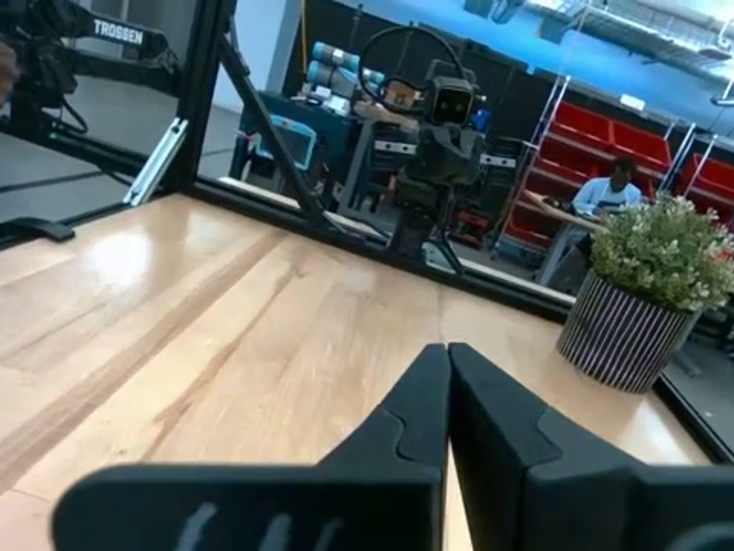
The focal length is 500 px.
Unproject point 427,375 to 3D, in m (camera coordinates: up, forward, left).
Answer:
(-0.017, 0.086, -0.011)

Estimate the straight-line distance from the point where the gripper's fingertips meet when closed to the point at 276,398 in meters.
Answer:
0.291

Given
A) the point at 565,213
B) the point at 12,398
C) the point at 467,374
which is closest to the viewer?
the point at 467,374

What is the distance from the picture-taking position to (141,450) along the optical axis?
0.295 meters

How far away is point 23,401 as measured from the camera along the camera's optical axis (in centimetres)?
30.2

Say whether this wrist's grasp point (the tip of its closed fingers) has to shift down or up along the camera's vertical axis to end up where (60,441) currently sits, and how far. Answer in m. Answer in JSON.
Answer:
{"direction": "down", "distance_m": 0.074}

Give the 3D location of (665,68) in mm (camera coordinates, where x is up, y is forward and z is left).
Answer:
(1828, 4178, -2636)

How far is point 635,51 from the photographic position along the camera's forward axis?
4.193 metres

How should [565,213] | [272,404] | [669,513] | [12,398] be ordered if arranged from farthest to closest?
[565,213] → [272,404] → [12,398] → [669,513]

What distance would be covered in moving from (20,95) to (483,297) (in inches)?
29.40

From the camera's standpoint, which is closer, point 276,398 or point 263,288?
point 276,398

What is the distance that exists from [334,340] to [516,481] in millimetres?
432

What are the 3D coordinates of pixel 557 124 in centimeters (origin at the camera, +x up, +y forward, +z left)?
(126.5, 405.3, -160.2)

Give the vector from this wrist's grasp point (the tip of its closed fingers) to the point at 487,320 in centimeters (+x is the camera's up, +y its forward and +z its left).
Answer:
(-4.2, 55.6, -14.7)

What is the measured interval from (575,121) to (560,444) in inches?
179.23

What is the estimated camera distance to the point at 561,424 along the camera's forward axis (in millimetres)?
66

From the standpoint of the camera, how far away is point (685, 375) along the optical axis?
3.204m

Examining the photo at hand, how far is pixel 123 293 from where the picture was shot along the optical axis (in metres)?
0.450

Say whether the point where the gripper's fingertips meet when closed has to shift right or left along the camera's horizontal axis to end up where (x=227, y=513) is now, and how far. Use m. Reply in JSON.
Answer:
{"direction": "left", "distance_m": 0.027}

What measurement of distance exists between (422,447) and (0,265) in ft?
1.604

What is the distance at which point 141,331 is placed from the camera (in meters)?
0.405

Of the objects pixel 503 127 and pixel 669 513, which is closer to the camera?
pixel 669 513

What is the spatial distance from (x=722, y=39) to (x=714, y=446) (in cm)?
489.2

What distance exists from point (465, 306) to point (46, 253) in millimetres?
492

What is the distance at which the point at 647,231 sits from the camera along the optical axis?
0.540 meters

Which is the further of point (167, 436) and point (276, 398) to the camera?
point (276, 398)

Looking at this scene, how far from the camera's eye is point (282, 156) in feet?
2.383
